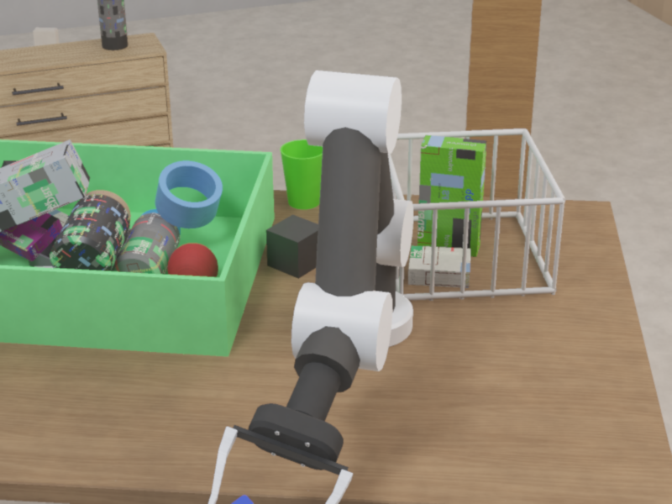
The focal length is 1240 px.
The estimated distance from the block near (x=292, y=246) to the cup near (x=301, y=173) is 0.21 meters.
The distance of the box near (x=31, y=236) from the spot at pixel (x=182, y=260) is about 0.25 meters.
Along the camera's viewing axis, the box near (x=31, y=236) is 1.86 meters out.
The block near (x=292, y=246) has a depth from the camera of 1.85 meters.
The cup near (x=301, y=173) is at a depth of 2.02 meters.
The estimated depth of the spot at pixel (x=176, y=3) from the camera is 5.26 meters.
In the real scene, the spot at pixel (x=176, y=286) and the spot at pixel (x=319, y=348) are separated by 0.35 meters, point to point.
